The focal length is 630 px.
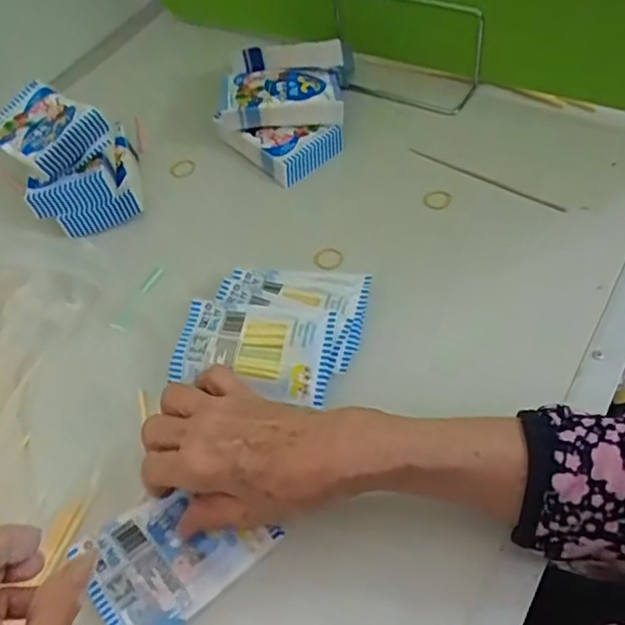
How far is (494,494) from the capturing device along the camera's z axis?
0.325 meters

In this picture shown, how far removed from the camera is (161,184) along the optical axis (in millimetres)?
563

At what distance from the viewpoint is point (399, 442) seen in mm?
320

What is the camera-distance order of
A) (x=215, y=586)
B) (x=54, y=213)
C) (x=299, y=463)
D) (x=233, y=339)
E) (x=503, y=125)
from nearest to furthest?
1. (x=299, y=463)
2. (x=215, y=586)
3. (x=233, y=339)
4. (x=54, y=213)
5. (x=503, y=125)

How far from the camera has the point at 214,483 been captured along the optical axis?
0.331m

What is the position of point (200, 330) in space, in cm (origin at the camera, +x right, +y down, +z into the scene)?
(-7.7, 1.2, 43.0)

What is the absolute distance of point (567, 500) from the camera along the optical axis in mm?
313

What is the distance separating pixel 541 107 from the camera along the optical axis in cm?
56.8

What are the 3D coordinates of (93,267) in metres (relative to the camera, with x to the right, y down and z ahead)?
(-0.159, -0.033, 0.458)

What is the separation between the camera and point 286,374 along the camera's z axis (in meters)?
0.407

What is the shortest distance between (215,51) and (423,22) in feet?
0.852

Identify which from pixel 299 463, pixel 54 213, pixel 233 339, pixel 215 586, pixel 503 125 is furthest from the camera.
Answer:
pixel 503 125

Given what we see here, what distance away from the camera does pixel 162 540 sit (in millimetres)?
376

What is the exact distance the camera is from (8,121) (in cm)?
53.2

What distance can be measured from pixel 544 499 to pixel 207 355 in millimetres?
223

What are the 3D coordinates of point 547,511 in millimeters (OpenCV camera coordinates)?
(118, 100, 316)

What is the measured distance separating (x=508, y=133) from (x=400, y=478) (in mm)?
384

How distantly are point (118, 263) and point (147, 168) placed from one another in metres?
0.126

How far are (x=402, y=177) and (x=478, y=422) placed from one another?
270 mm

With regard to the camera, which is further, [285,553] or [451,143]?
[451,143]

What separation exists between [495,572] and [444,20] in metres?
0.468

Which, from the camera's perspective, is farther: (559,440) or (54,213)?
(54,213)

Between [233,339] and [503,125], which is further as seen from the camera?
[503,125]
